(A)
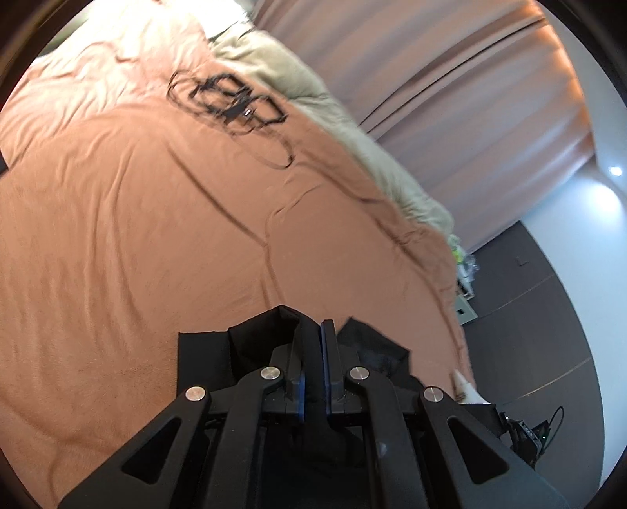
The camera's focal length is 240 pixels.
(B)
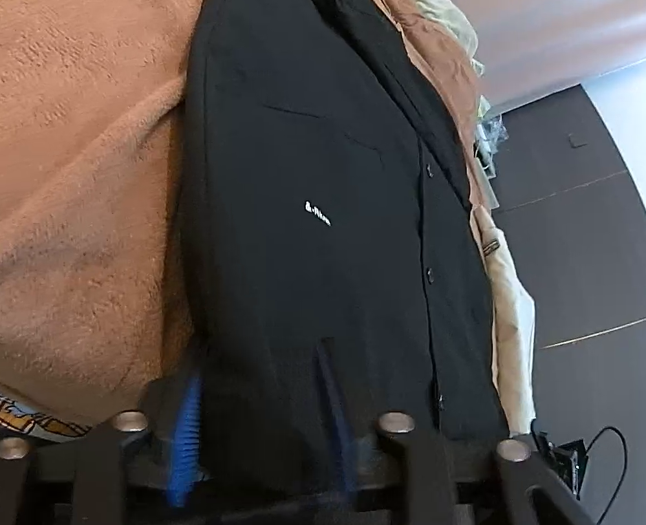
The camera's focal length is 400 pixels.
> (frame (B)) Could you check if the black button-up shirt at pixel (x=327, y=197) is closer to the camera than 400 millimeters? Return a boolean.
True
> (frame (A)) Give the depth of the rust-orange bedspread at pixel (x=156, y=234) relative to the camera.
Approximately 227 millimeters.
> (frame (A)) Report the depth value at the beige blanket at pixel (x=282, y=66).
Approximately 645 millimeters.
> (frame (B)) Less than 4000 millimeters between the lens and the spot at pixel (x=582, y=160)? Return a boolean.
True
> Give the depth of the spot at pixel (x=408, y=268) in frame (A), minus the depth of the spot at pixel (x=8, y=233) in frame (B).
629 millimeters.
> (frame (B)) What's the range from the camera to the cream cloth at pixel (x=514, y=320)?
Approximately 631 millimeters.
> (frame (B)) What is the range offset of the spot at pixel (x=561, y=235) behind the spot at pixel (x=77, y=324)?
Approximately 1525 millimeters.
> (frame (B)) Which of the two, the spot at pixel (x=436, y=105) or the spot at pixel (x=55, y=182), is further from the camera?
The spot at pixel (x=436, y=105).
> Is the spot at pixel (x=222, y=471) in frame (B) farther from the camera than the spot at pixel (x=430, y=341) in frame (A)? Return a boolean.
False
